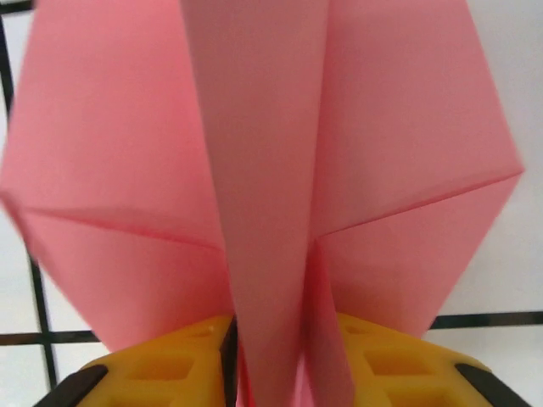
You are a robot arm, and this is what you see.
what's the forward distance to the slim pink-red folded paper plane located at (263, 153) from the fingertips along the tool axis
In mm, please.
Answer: About 11 mm.
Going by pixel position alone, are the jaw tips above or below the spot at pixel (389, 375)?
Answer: Above.
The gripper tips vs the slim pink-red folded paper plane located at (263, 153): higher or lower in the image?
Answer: Lower.
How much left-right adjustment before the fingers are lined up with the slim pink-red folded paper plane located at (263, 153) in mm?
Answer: Left by 4 mm.
